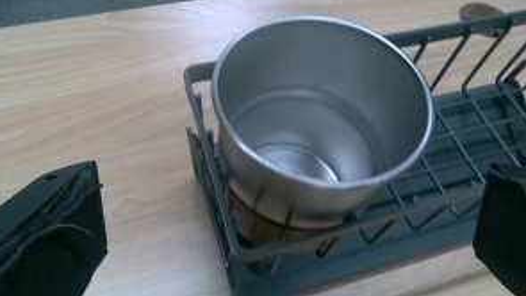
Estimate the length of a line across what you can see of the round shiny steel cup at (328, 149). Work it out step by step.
Actual span ≈ 8.3 cm
Endpoints: (310, 17), (339, 221)
Apparent span = √((339 - 310)² + (221 - 17)²) = 206 px
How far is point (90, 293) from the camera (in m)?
0.22
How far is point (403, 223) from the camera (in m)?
0.23
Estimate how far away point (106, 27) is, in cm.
32.7
